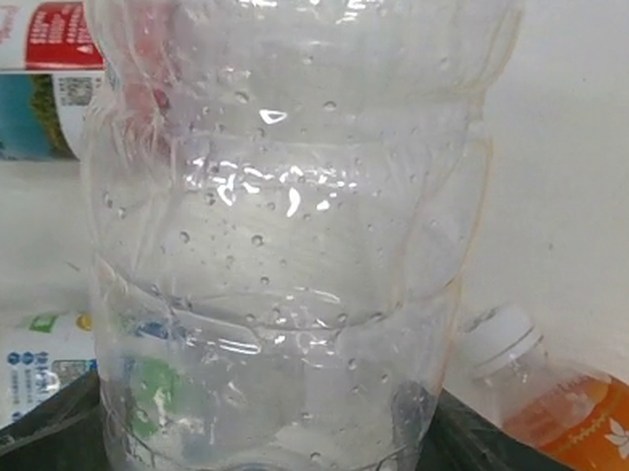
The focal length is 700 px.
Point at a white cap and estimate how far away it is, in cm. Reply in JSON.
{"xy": [497, 335], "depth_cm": 25.7}
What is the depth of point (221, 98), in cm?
9.3
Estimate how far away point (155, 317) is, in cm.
10.0
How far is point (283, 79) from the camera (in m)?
0.09
